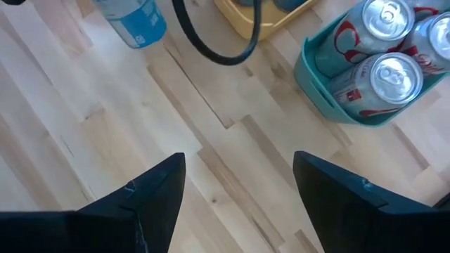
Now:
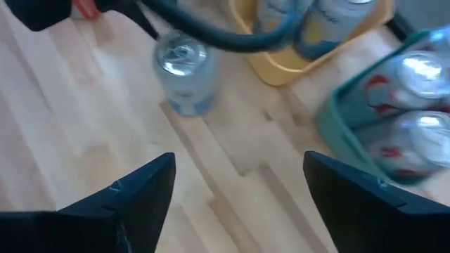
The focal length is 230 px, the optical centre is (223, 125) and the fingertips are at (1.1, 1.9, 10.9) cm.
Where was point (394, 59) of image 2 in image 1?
[362, 3]
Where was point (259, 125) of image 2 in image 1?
[242, 81]
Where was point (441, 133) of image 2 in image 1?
[399, 74]
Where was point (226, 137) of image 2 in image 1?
[211, 94]
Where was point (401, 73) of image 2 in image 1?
[366, 17]
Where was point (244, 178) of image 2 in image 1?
[229, 130]
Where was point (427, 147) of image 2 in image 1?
[386, 88]
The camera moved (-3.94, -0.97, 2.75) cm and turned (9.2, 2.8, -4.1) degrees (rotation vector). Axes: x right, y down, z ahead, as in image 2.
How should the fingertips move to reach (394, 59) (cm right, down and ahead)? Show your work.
Match in image 1: (362, 3)
Lens distortion: small
With the camera's turn undone = (362, 3) rotated by (-9.2, -2.8, 4.1) degrees = (345, 58)
Shift in x = 345 - 394 = -49 px
Pixels from centre = 345 - 223 = 122 px
Depth = (focal length × move right - pixels from centre × move ahead) / shift = (230 × (-3.94) - 122 × 2.75) / (-49) = (-906.2 - 335.5) / (-49) = -1241.7 / (-49) = 25.3 cm
Right of the camera ≈ 19.1 cm
Down from the camera ≈ -7.4 cm
From the fingertips = (right, down, depth) - fingertips = (19.1, -7.4, 25.3) - (1.1, 1.9, 10.9) = (18.0, -9.3, 14.4) cm
Would the fingertips close on that exact spot? no
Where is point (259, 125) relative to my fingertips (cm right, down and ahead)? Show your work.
Match in image 1: (242, 81)
Lens distortion: small
With the camera's turn undone = (242, 81) rotated by (-9.2, -2.8, 4.1) degrees = (232, 120)
Shift in x = 232 - 259 = -27 px
Pixels from centre = 232 - 223 = 9 px
Depth = (focal length × move right - pixels from centre × move ahead) / shift = (230 × (-3.94) - 9 × 2.75) / (-27) = (-906.2 - 24.75) / (-27) = -930.95 / (-27) = 34.5 cm
Right of the camera = (x - centre x) × depth / focal length = (259 - 223) × 34.5 / 230 = 5.4 cm
Down from the camera = (y - centre y) × depth / focal length = (125 - 125) × 34.5 / 230 = 0.0 cm
From the fingertips = (right, down, depth) - fingertips = (5.4, 0.0, 34.5) - (1.1, 1.9, 10.9) = (4.3, -1.9, 23.6) cm
Would the fingertips close on that exact spot? no
